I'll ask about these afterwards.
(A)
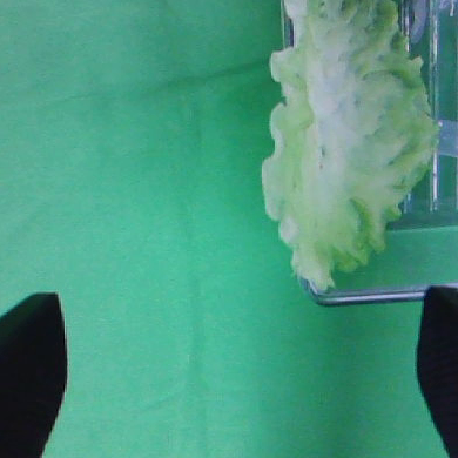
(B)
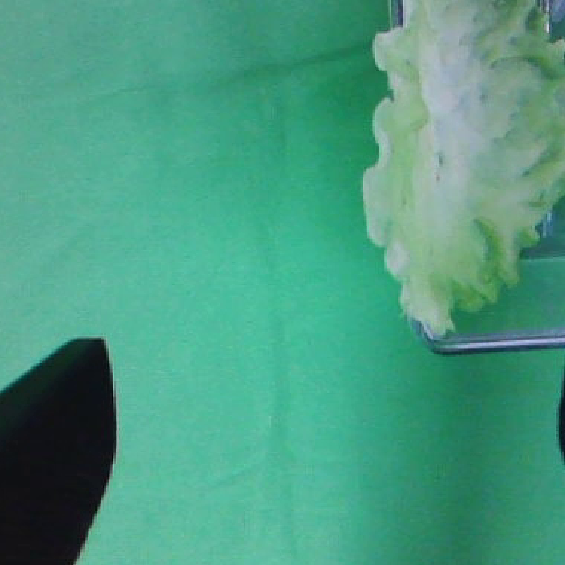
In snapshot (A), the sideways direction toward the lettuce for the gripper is right.
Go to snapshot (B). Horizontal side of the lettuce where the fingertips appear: left
